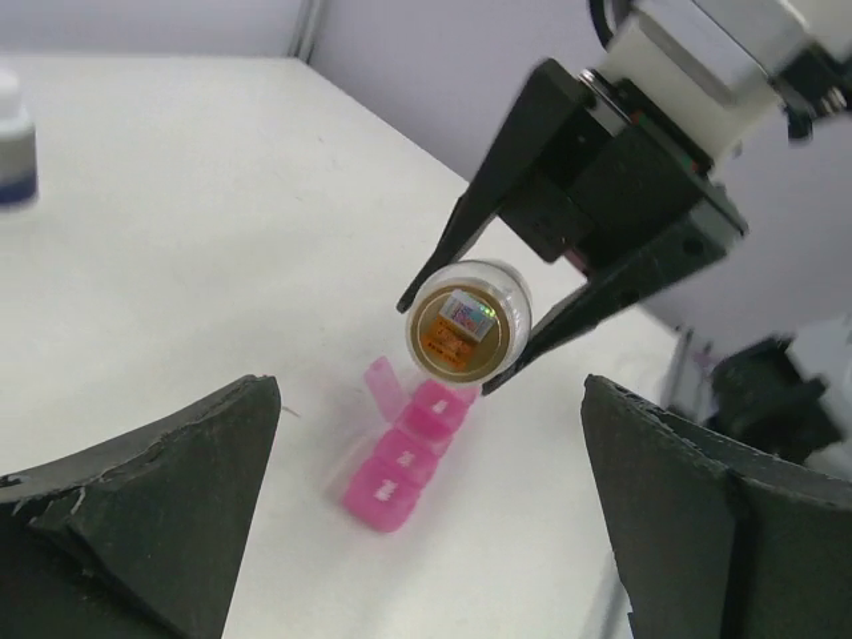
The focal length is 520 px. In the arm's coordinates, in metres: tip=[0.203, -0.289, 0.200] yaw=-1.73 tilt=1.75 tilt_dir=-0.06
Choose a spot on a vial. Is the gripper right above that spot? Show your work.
Vial: at (469, 325)
Where the gripper would land: (254, 619)
Error right in the picture ≈ 0.017 m
Error up in the picture ≈ 0.040 m
Picture right, in the arm's axes = (cos(yaw), sin(yaw)) = (cos(-1.73), sin(-1.73)) = (-0.159, -0.987)
Picture up, in the arm's axes = (-sin(yaw), cos(yaw)) = (0.987, -0.159)
Move = error right * picture right + error up * picture up = 0.017 * (-0.159, -0.987) + 0.040 * (0.987, -0.159) = (0.037, -0.023) m
Goal = tip + move = (0.203, -0.289) + (0.037, -0.023) = (0.240, -0.312) m
Length of the move = sqrt(0.037^2 + (-0.023)^2) = 0.044 m
Lined up (within 0.02 m)? 0.044 >= 0.02, so no
